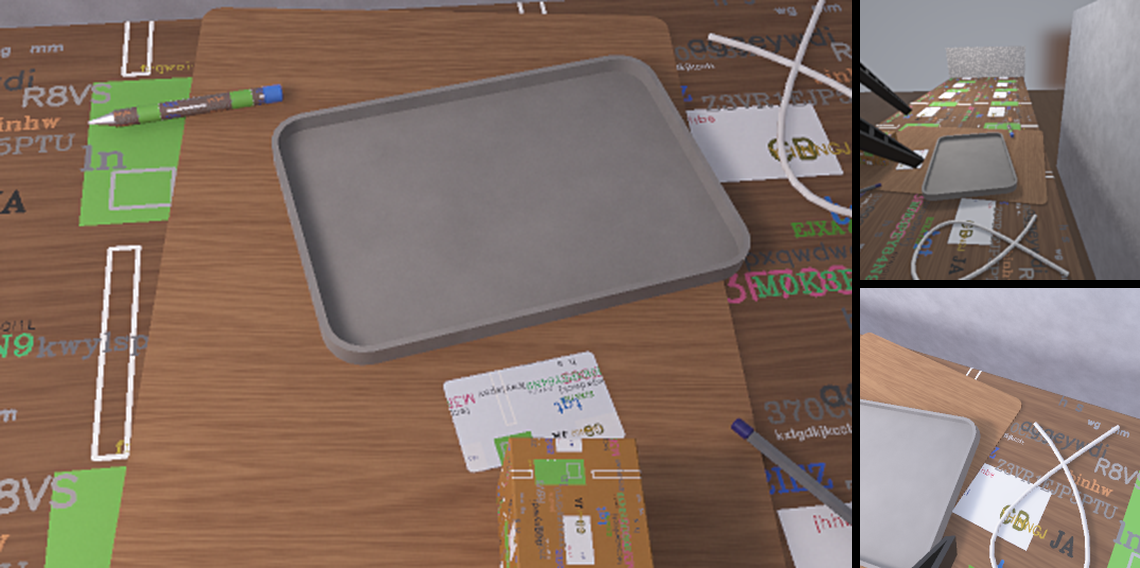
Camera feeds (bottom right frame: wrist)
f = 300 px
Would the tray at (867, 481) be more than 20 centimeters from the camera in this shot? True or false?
True
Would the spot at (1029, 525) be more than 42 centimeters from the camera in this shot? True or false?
False
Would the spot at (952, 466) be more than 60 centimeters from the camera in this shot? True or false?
False
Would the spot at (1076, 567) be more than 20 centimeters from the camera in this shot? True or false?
True
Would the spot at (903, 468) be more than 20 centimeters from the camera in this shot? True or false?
True
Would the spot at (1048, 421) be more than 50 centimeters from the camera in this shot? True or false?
False
